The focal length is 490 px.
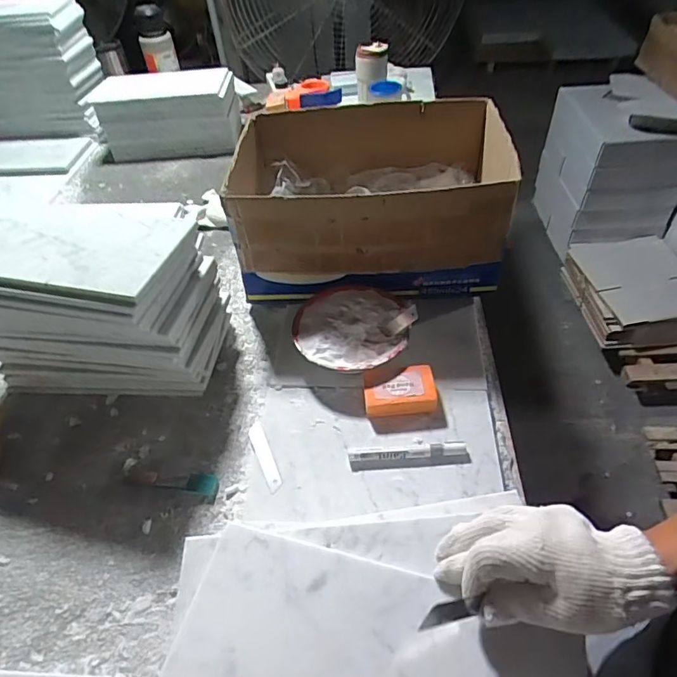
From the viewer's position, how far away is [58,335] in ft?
2.08

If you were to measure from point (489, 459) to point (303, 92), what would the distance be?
1143mm

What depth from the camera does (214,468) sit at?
63.5 cm

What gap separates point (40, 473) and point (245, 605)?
40.3cm

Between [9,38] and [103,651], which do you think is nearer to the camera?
[103,651]

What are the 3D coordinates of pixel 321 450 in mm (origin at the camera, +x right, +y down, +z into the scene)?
(-21, 140, 619)

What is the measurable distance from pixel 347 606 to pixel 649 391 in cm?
149.4

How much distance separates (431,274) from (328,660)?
0.53 metres

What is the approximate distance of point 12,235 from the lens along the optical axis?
66.0cm

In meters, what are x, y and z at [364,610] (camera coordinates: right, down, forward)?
(0.021, 0.215, 0.390)

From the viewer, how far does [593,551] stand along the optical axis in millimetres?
346

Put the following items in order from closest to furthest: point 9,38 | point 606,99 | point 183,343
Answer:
point 183,343
point 9,38
point 606,99

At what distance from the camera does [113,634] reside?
0.51m

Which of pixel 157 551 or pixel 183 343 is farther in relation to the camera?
pixel 183 343

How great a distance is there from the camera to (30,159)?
1.32m

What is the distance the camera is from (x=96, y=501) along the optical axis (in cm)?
61.3

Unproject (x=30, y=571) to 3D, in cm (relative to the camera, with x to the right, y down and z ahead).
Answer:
(-34.8, 26.3, 55.7)

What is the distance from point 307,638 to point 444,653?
10.3 centimetres

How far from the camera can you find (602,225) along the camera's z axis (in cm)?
170.0

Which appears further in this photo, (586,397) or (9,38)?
(586,397)

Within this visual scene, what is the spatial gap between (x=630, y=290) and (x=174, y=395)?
1520 mm

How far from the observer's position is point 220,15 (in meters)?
1.61

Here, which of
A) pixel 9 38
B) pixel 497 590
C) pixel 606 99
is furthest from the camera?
pixel 606 99
